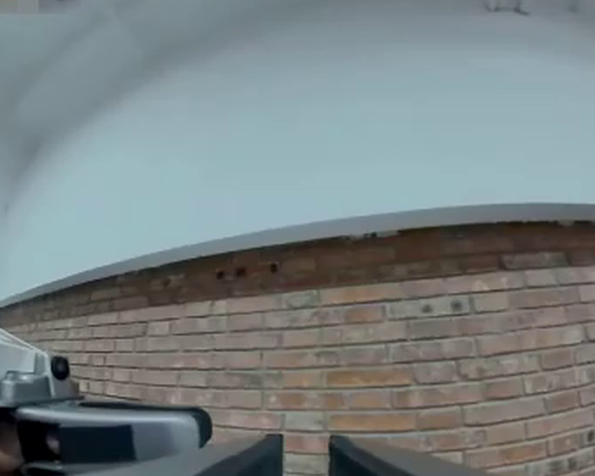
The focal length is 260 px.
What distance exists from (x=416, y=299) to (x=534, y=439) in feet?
1.684

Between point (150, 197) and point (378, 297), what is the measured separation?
2.942 feet

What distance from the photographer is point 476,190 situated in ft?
2.115

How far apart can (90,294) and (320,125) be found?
1.232 meters

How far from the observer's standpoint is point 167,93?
135.2 centimetres

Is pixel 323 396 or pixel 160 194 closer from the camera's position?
pixel 323 396

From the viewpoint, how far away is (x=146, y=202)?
97.0 cm

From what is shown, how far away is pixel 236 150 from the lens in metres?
0.948

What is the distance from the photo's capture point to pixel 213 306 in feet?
2.769

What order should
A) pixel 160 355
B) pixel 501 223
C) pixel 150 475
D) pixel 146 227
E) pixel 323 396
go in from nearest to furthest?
1. pixel 150 475
2. pixel 323 396
3. pixel 501 223
4. pixel 160 355
5. pixel 146 227

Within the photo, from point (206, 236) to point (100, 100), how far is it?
1.882 meters

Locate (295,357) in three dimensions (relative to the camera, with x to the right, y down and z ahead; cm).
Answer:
(-0.6, 33.2, 69.2)

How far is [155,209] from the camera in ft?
3.065

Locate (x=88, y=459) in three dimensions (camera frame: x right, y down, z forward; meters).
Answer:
(-0.108, 0.102, 0.082)

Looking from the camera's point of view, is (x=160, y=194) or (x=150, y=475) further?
(x=160, y=194)

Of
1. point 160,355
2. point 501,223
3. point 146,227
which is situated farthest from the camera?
point 146,227

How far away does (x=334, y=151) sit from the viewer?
0.822 m

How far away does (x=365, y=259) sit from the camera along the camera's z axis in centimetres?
77.6

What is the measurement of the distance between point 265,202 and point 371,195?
30.0 centimetres

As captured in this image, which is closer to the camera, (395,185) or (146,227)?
(395,185)

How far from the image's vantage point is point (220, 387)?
0.706 meters

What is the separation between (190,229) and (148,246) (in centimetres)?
18.0

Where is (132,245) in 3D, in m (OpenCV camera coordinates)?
(-0.597, 0.002, 0.895)
